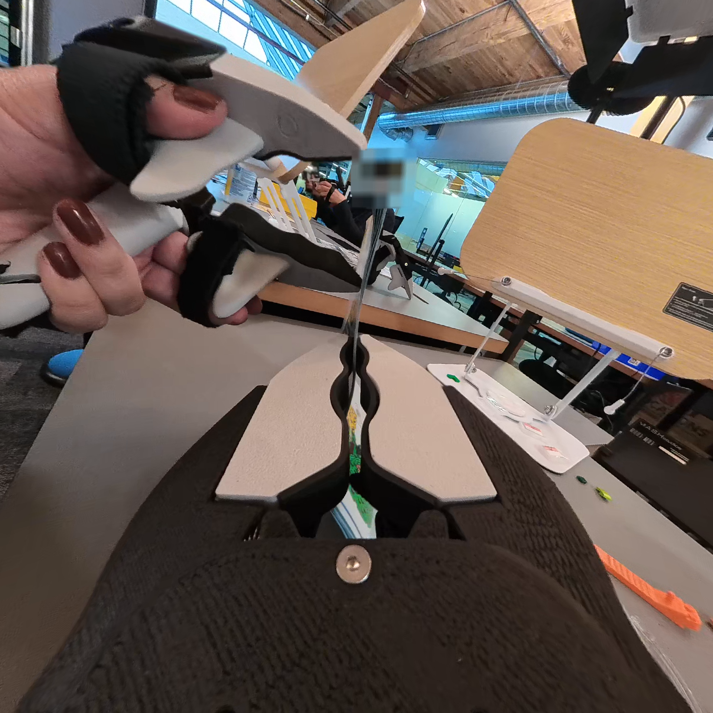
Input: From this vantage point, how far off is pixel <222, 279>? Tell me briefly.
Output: Roughly 15.4 centimeters from the viewpoint.
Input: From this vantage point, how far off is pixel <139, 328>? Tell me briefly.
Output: Roughly 28.0 centimeters from the viewpoint.
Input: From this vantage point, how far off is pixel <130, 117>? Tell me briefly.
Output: Roughly 9.6 centimeters from the viewpoint.
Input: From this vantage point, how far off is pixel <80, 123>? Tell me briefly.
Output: Roughly 9.9 centimeters from the viewpoint.
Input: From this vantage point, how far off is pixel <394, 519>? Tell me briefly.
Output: Roughly 7.5 centimeters from the viewpoint.
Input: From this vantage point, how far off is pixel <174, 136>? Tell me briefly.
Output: Roughly 10.1 centimeters from the viewpoint.
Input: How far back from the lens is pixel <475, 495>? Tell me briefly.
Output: Looks like 6.4 centimeters.
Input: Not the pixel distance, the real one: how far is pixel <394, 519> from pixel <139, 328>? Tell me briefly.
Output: Just about 30.4 centimeters.
